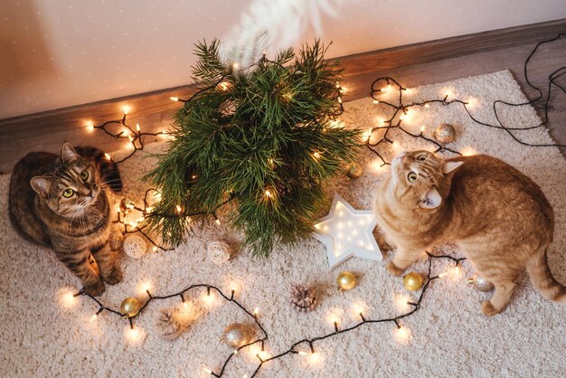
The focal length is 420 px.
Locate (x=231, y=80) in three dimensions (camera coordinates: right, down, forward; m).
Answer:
(-0.13, -0.27, 1.04)

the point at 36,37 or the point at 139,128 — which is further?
the point at 139,128

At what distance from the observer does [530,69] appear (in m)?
1.68

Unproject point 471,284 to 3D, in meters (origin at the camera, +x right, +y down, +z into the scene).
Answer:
(0.59, 0.30, 1.32)

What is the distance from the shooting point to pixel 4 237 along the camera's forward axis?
56.2 inches

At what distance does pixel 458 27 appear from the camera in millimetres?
1670

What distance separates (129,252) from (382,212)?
80cm

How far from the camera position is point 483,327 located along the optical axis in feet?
4.18

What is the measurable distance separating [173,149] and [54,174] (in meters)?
0.32

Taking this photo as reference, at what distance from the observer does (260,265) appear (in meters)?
1.38

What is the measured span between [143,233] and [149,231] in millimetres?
68

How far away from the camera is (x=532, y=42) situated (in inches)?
68.0

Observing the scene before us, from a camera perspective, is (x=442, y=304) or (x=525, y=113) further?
(x=525, y=113)

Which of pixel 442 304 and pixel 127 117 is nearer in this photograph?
pixel 442 304

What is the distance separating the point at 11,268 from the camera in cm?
139

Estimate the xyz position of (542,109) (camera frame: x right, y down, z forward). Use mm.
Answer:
(971, -297, 1592)

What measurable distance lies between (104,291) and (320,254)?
2.30ft

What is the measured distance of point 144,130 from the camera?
1616mm

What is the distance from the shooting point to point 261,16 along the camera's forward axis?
1402 mm

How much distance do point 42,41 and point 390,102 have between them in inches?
48.0

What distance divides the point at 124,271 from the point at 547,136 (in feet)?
5.06
